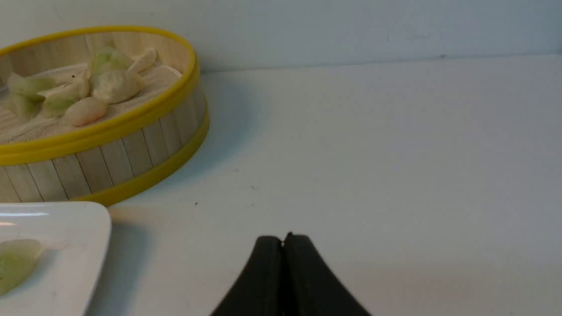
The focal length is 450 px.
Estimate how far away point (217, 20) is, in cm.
54.4
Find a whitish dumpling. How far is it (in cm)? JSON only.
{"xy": [117, 84], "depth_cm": 46.9}
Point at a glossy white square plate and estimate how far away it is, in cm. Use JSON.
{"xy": [71, 225], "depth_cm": 34.6}
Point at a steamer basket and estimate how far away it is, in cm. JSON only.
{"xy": [97, 163], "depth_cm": 36.2}
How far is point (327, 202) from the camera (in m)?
0.36
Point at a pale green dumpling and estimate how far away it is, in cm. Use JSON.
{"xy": [108, 60], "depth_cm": 52.7}
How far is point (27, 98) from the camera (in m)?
0.48
